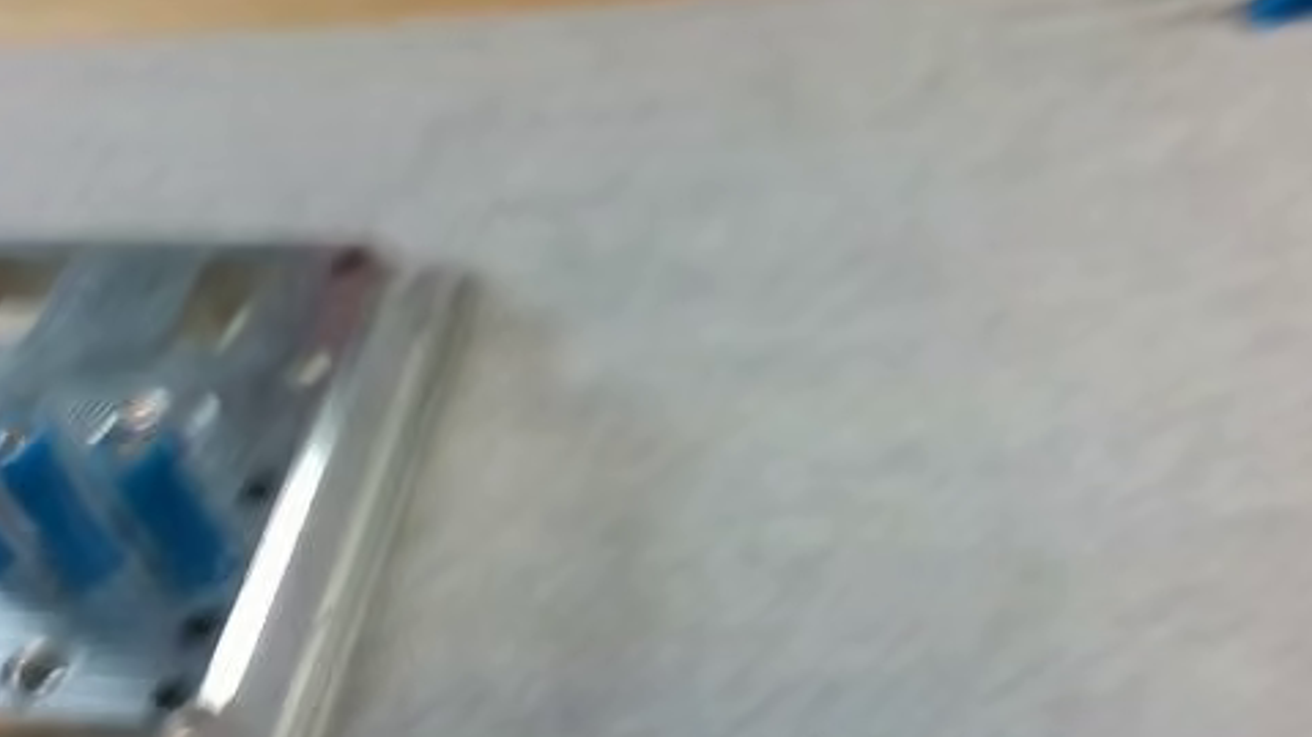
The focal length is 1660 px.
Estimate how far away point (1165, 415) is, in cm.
50.2
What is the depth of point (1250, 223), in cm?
55.4
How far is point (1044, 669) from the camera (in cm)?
44.7
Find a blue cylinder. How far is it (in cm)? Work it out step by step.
Pixel: (75, 538)
Edges: (9, 435), (103, 580)
Size in pixels = sqrt((103 - 9)^2 + (580 - 435)^2) = 173 px
Actual size ≈ 4.6 cm
Depth = focal length * actual size / size in pixels = 1660 * 4.6 / 173 = 44.1 cm
